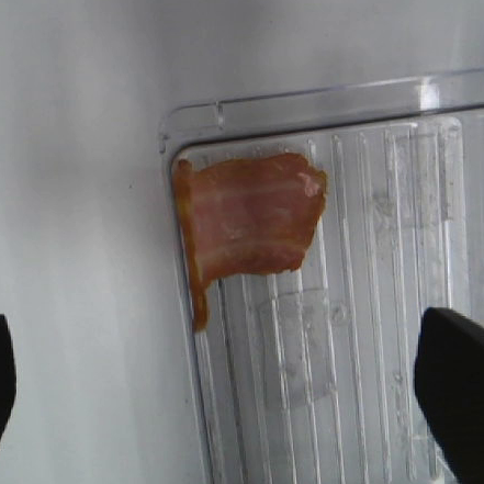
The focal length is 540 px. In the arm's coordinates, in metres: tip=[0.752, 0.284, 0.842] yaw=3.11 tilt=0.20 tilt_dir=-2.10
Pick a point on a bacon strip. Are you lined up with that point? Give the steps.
Bacon strip: at (249, 212)
Going straight down, the gripper lands at: (185, 236)
Offset right in the picture ≈ 0.027 m
Offset up in the picture ≈ 0.010 m
Picture right, in the arm's axes = (cos(yaw), sin(yaw)) = (cos(3.11), sin(3.11)) = (-1.000, 0.032)
Picture up, in the arm's axes = (-sin(yaw), cos(yaw)) = (-0.032, -1.000)
Move = offset right * picture right + offset up * picture up = 0.027 * (-1.000, 0.032) + 0.010 * (-0.032, -1.000) = (-0.027, -0.009) m
Target = tip + move = (0.752, 0.284) + (-0.027, -0.009) = (0.725, 0.275) m
Distance to move = sqrt((-0.027)^2 + (-0.009)^2) = 0.028 m
Lined up (within 0.02 m)? 0.028 >= 0.02, so no
